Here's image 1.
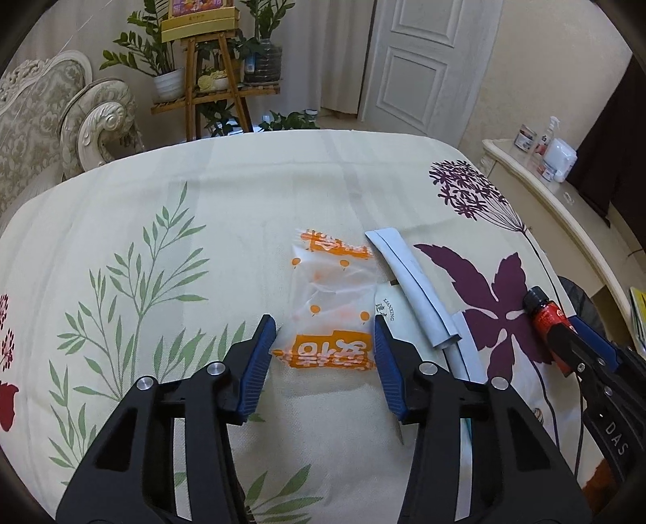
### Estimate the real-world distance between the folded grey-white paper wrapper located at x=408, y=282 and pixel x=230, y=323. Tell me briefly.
Just about 9.7 centimeters.

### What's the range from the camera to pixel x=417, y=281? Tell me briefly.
Estimated at 12.8 centimeters.

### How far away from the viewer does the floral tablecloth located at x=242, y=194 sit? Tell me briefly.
Approximately 18.4 centimeters.

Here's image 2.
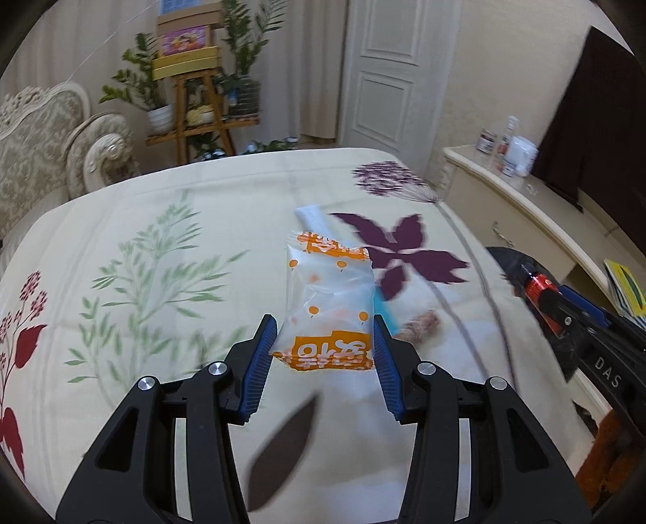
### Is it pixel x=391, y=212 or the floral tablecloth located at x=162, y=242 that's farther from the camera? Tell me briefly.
It's pixel x=391, y=212.

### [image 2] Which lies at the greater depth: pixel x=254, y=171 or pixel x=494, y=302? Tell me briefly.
pixel x=254, y=171

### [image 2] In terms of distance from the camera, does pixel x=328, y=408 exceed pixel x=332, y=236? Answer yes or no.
no

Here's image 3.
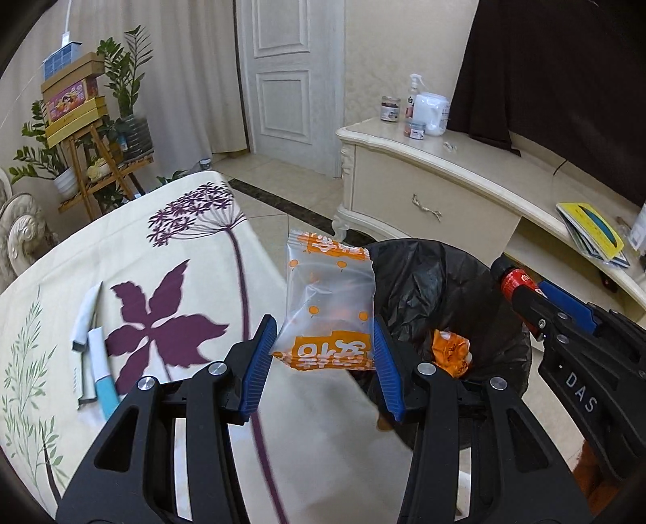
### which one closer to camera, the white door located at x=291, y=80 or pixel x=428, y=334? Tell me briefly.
The closer one is pixel x=428, y=334.

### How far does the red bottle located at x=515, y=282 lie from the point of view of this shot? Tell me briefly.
That's 13.0 centimeters.

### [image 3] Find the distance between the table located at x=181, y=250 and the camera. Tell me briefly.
It's 20.9 centimeters away.

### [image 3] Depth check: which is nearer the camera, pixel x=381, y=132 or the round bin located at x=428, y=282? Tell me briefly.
Pretty sure it's the round bin located at x=428, y=282.

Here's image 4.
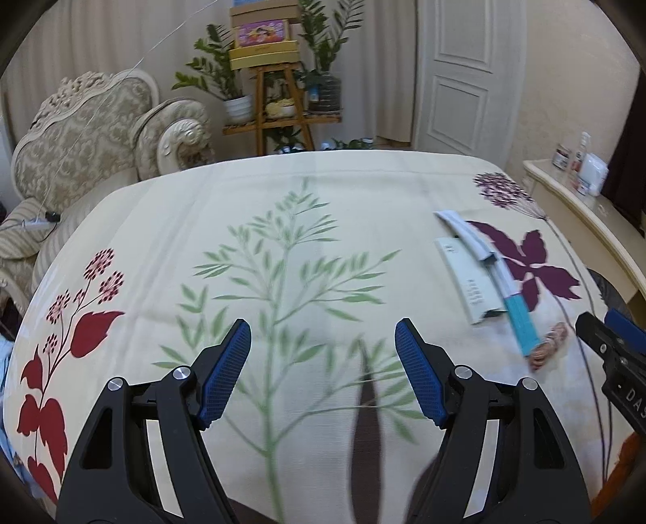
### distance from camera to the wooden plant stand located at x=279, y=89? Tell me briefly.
96.6 centimeters or so.

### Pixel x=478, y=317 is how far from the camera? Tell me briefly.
About 15.0 centimeters from the camera.

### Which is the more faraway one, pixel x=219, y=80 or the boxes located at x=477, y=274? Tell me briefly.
I'd go with pixel x=219, y=80.

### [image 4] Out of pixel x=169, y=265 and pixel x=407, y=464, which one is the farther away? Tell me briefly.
pixel x=169, y=265

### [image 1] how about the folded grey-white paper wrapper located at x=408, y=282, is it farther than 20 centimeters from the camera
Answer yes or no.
no

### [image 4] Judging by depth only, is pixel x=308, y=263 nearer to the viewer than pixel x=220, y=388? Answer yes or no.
no

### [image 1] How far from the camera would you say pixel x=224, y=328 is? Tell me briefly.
It's 12.1 centimeters away.

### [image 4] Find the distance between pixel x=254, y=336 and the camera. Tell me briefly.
That's 15.6 centimeters.

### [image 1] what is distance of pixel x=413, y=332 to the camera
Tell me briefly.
It's roughly 12.1 centimeters from the lens.

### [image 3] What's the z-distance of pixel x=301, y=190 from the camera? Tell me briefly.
The camera is 148.9 centimeters from pixel x=301, y=190.

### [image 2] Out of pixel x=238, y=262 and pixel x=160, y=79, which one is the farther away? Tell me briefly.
Pixel x=160, y=79, I'd say.

